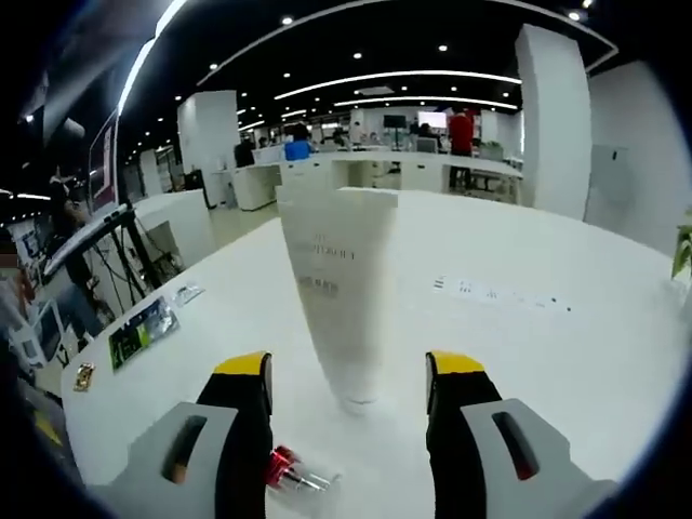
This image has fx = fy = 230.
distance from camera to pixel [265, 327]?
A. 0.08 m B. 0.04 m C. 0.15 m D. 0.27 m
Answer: D
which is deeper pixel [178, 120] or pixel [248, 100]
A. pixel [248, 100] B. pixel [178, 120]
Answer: A
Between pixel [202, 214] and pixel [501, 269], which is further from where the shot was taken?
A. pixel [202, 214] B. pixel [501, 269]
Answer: A
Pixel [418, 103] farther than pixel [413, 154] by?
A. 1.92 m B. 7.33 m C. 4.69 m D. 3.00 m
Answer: A
